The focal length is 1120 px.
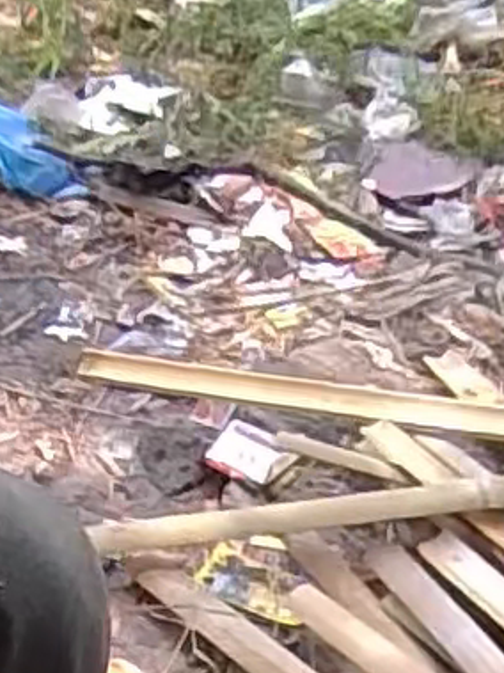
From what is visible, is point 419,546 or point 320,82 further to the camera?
point 320,82

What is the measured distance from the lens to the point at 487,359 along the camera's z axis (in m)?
1.290

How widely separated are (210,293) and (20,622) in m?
0.929

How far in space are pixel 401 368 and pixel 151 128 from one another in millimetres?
508

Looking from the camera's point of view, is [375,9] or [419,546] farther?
[375,9]

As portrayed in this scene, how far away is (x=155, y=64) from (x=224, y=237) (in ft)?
1.234

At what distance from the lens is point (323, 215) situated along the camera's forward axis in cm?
142.7

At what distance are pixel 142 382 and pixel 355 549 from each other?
0.286 meters

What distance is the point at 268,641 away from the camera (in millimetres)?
891

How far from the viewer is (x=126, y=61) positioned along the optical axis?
1.619m

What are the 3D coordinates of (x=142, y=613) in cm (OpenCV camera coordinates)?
(-9.0, 23.2, 91.9)

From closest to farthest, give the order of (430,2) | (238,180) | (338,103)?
(238,180) → (338,103) → (430,2)

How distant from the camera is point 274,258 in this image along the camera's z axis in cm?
136.0

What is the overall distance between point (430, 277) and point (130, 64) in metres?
0.546

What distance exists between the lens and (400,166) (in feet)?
4.976

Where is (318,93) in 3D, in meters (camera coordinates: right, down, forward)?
(0.088, -0.330, 1.612)

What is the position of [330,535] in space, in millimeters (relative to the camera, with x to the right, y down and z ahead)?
(71, 179, 1010)

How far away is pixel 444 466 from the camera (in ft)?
3.432

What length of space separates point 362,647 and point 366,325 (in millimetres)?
478

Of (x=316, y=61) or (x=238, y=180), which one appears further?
(x=316, y=61)

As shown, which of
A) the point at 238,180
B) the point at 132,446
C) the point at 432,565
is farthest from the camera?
the point at 238,180

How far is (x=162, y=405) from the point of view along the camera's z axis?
1.123 metres

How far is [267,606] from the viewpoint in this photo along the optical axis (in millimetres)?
943
